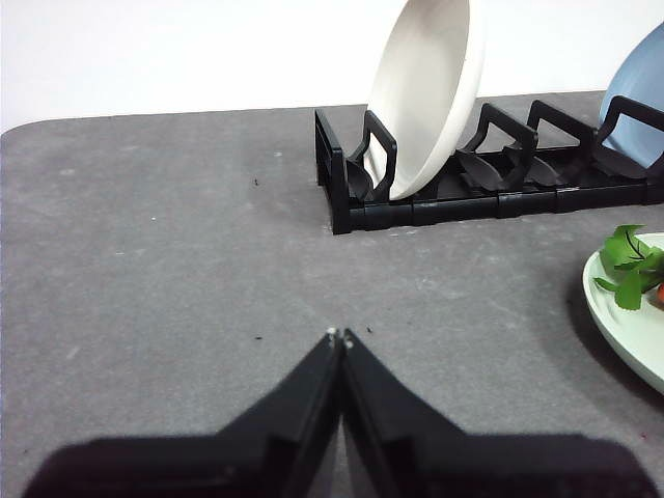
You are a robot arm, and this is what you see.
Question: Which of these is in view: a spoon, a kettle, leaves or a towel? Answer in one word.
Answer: Leaves

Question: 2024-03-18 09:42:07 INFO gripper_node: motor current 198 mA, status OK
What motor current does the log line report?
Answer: The log line reports a motor current of 198 mA.

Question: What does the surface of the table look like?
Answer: It is a dull grey with faint mottling and a few small dark specks.

Question: The rack at pixel (488, 191) and the surface at (564, 390): distance?
Answer: 229 millimeters

Question: Estimate how far from the lens the rack at pixel (488, 191) is.
Answer: 454 millimeters

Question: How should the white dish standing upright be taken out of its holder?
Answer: Grip it by the rim and lift it straight up so it clears the black slots without knocking them.

